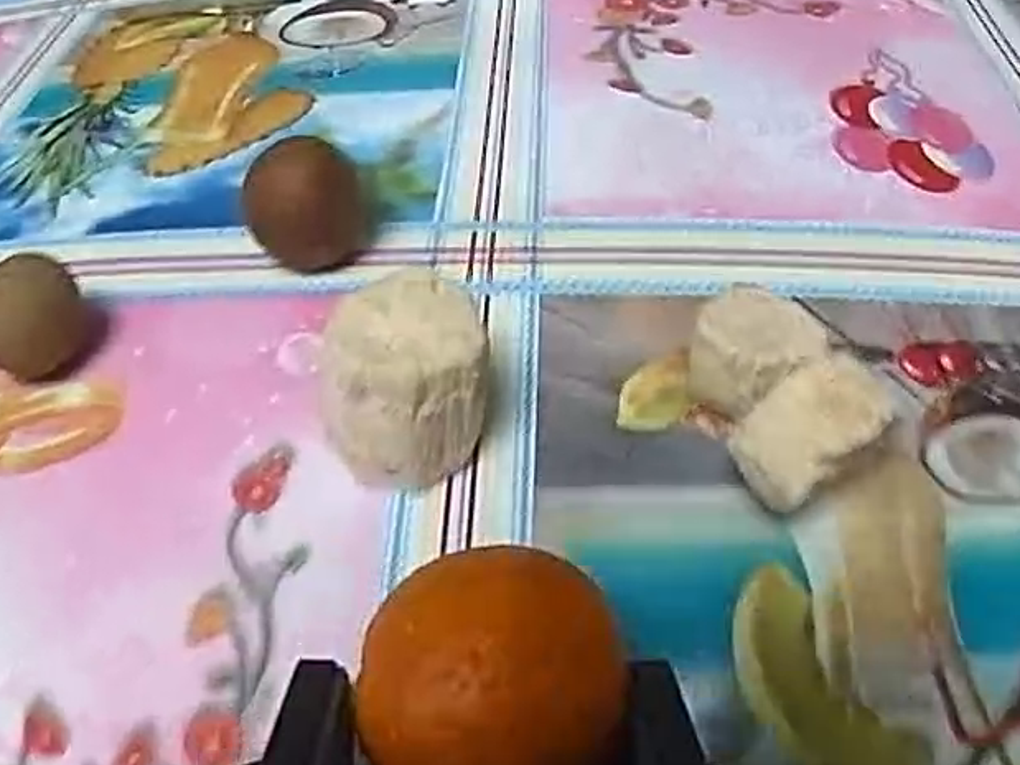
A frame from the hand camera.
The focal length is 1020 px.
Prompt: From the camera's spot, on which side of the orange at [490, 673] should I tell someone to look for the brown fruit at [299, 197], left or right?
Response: left

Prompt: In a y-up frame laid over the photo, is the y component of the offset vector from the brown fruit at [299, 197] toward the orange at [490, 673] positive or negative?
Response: negative

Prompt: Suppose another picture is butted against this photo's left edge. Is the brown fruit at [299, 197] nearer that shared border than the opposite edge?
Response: yes

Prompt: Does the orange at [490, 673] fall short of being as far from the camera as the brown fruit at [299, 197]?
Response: yes

